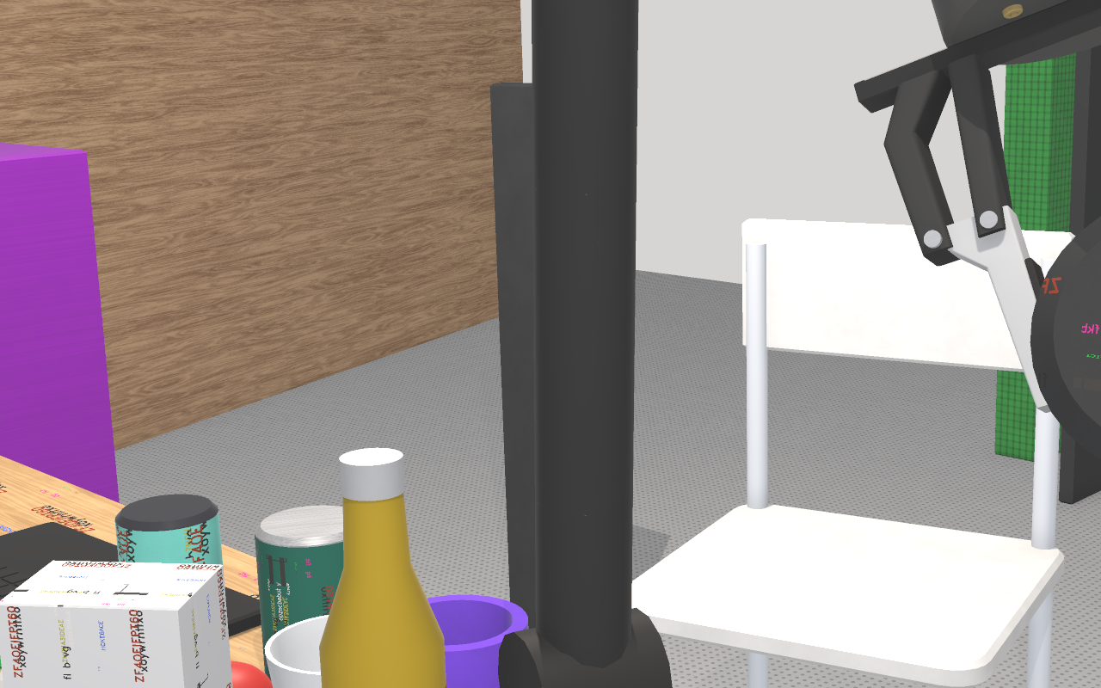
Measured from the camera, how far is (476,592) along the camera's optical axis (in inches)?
122.96

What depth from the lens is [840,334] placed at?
2.033 m

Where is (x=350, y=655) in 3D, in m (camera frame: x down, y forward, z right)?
(0.145, 0.736, -0.093)

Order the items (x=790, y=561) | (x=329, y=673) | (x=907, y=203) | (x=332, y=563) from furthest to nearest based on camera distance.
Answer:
(x=790, y=561)
(x=332, y=563)
(x=329, y=673)
(x=907, y=203)

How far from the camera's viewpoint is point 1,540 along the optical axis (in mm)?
1319

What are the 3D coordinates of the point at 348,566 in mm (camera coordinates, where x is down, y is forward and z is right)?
(105, 743, -95)

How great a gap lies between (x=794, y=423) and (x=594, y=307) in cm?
364.9

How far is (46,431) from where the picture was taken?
209.4cm

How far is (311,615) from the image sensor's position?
39.70 inches

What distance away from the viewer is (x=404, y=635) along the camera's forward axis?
738 mm

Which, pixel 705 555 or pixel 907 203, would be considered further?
pixel 705 555

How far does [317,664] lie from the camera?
0.919 m

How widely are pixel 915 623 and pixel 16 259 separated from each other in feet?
3.944

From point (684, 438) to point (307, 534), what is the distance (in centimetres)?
320.9

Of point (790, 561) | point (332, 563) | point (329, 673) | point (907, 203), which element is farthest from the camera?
point (790, 561)

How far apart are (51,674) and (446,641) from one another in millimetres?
347

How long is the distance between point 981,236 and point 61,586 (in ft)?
1.750

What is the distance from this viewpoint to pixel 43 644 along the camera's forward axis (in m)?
0.761

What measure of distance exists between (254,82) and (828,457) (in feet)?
6.495

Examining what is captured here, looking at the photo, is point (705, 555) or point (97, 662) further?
point (705, 555)

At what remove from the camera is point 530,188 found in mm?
2546

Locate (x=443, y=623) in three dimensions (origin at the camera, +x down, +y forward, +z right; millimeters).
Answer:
(188, 1059, -72)
